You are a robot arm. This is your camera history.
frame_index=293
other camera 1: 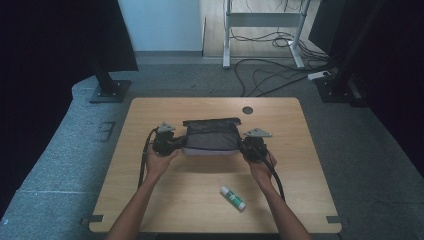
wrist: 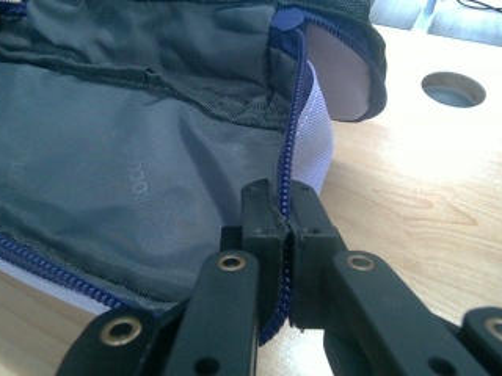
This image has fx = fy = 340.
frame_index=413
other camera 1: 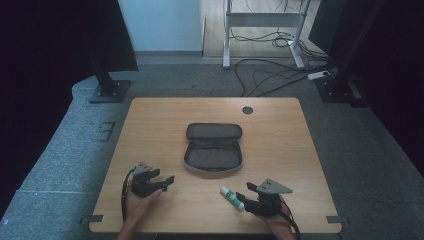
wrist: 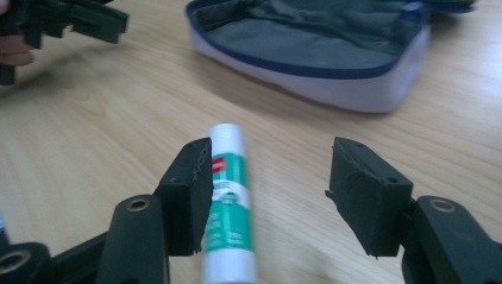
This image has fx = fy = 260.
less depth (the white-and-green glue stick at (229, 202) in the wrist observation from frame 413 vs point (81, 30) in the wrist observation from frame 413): white-and-green glue stick at (229, 202) in the wrist observation from frame 413
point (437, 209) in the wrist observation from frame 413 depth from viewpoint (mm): 63
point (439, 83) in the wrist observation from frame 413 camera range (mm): 205
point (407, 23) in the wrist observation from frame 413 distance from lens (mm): 218
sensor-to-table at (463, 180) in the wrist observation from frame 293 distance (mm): 225
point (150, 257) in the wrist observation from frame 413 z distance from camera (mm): 51
